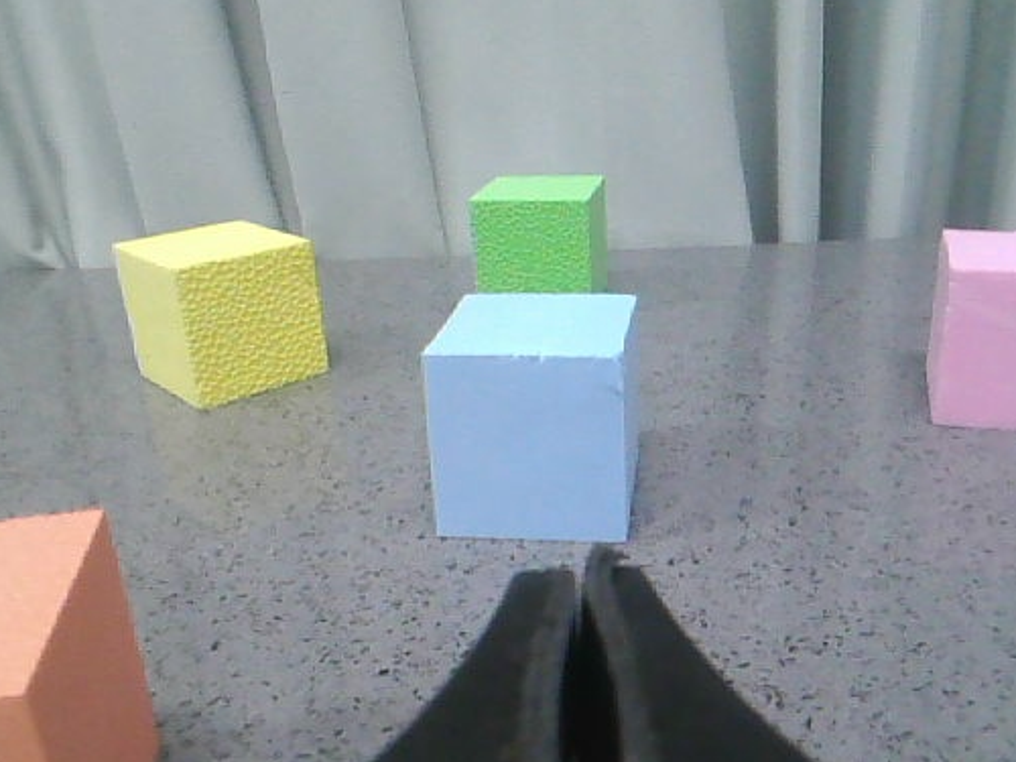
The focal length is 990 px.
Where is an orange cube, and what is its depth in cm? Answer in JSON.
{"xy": [39, 720], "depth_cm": 15.8}
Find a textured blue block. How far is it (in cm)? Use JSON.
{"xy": [531, 374], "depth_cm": 28.6}
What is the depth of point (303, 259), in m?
0.42
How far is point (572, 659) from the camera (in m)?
0.11
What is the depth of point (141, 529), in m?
0.32
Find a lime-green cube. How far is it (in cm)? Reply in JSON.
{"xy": [537, 224], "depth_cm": 49.0}
